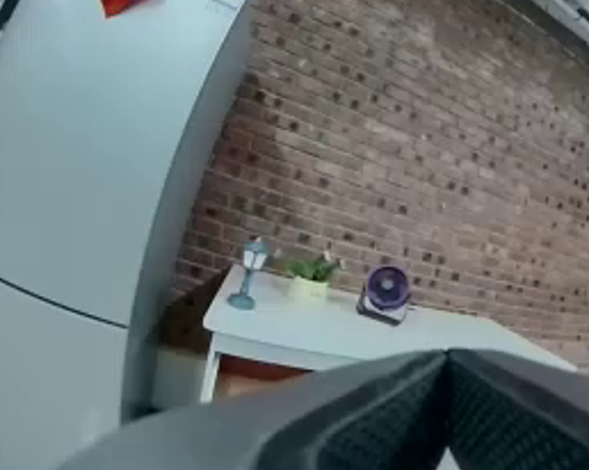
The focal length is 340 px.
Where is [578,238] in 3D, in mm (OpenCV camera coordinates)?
(1593, 69, 1516)

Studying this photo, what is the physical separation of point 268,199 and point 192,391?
2.746 feet

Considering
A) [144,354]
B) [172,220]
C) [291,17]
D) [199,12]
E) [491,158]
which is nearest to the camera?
[199,12]

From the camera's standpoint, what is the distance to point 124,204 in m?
0.752

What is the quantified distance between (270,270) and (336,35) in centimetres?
98.5

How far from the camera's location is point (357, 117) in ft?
4.428

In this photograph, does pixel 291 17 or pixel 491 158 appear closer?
pixel 291 17

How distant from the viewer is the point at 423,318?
1.295 m

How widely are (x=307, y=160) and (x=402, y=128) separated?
0.430 m

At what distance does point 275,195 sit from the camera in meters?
1.374

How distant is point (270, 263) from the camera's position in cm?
141.0

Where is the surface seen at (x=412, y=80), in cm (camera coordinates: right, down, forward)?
(47.2, -67.2, 133.6)

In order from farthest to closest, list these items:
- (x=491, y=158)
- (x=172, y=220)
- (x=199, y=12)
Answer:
1. (x=491, y=158)
2. (x=172, y=220)
3. (x=199, y=12)

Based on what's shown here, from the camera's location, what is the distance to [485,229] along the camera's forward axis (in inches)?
57.47

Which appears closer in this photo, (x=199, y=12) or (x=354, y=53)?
(x=199, y=12)

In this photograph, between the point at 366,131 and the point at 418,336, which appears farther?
the point at 366,131

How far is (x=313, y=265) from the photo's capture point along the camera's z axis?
1166 millimetres

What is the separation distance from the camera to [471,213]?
4.728 feet

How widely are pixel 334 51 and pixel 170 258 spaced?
0.980 m

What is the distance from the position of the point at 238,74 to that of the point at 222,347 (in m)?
0.832

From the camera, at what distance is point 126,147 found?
0.735 metres

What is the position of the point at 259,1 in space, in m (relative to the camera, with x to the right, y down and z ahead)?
(-0.205, -0.910, 1.256)

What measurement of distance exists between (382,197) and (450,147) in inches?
15.80
